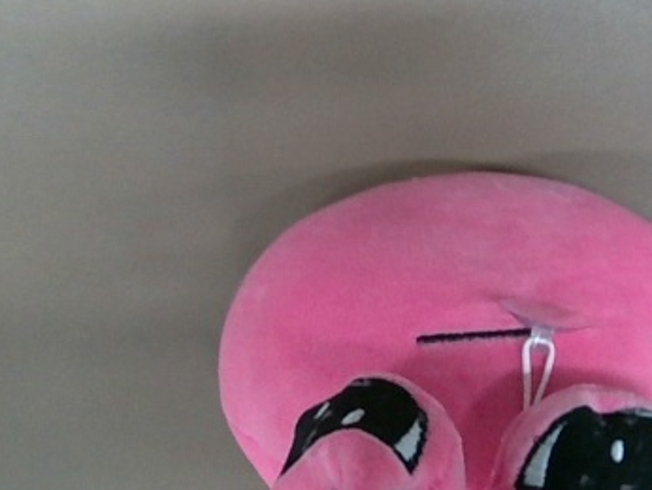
**Question:** At what distance from the camera does the spot at (187, 325) appear?
1: 5.2 inches
2: 14.2 inches
3: 8.6 inches
**Answer:** 2: 14.2 inches

**Question:** Given the spot at (534, 296) and the spot at (196, 196), return the one farther from the camera.
1: the spot at (196, 196)
2: the spot at (534, 296)
**Answer:** 1: the spot at (196, 196)

**Question:** Given 26 inches, is the spot at (179, 415) nearer the camera than that?
1: Yes
2: No
**Answer:** 1: Yes

**Question:** distance the spot at (492, 440) and the spot at (179, 415)
1: 9.1 inches
2: 4.2 inches
**Answer:** 1: 9.1 inches

